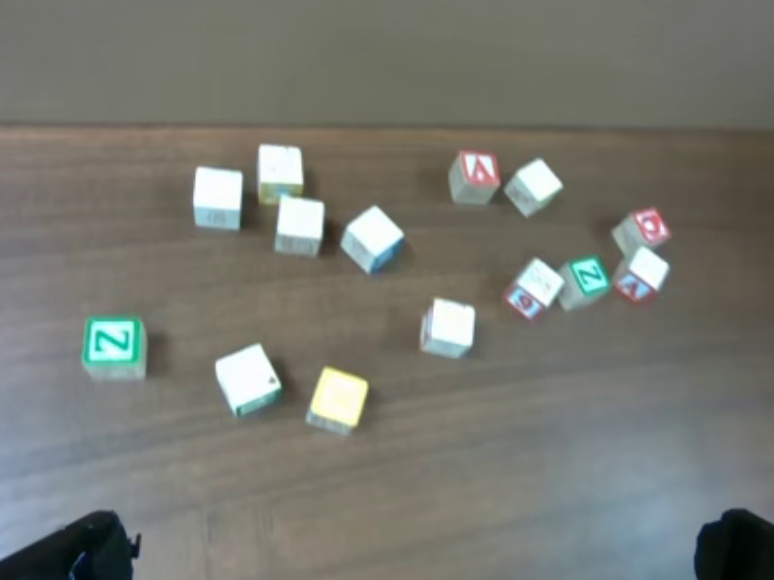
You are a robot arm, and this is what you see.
Query: Which is nearer the gripper, the cream cube at column 536, row 186 or the plain cube at column 218, row 181?
Result: The plain cube
Query: Relative to my fingertips, how far to the side is the yellow-faced cube at column 341, row 391 in centimeters?
Result: Left: 5.1cm
Query: What's the forward offset of the yellow-faced cube at column 341, row 391 from the fingertips along the tool axis in centimeters?
Result: About 25.0cm
Query: Looking down from my wrist, is the pale cube at column 374, row 238 off to my left?
Result: Yes
Query: How deep is the pale cube at column 374, row 238 relative to the fingertips, in the gripper's pointing direction in centimeters?
Result: About 33.6cm
